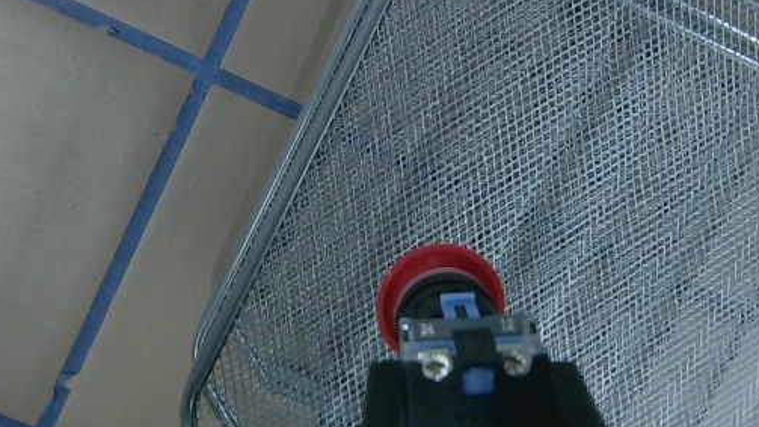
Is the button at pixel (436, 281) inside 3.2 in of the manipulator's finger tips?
yes
